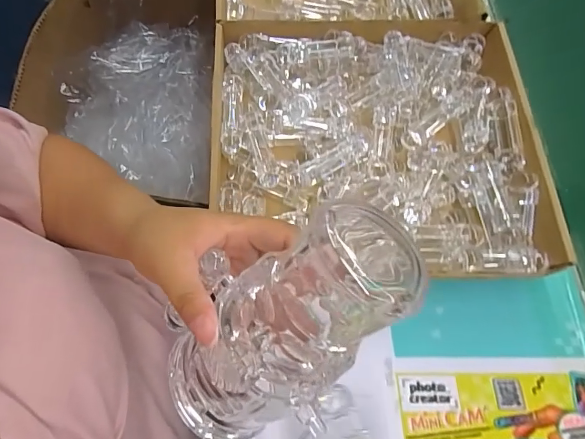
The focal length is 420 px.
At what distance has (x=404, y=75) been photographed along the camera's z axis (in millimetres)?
467

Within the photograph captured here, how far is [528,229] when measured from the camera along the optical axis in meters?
0.425

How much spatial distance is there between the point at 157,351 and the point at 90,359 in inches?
6.47

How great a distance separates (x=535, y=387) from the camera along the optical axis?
16.53 inches

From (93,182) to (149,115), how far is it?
0.388 metres

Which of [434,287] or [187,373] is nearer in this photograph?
[187,373]

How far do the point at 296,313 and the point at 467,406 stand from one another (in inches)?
10.85

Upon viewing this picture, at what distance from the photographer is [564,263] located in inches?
15.93

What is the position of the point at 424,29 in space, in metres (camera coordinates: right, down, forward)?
(0.146, -0.216, 0.480)

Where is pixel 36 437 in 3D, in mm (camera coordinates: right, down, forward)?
(-146, 123, 232)

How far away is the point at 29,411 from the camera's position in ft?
0.760

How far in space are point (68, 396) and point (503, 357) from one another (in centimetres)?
36.8

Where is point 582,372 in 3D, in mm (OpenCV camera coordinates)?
(247, 129, 426)

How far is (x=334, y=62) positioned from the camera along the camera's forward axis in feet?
1.510

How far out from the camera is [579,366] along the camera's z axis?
0.429 metres

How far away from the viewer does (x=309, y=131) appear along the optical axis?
1.410ft

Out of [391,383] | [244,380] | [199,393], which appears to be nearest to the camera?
[244,380]

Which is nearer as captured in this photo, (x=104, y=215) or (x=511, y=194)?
(x=104, y=215)

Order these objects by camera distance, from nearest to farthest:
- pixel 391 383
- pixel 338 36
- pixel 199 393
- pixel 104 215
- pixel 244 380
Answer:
pixel 244 380 → pixel 199 393 → pixel 104 215 → pixel 391 383 → pixel 338 36

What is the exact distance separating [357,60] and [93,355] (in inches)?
15.15

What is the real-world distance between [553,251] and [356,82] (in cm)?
24.5

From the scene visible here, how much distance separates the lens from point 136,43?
678 millimetres

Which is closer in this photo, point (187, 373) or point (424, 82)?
point (187, 373)
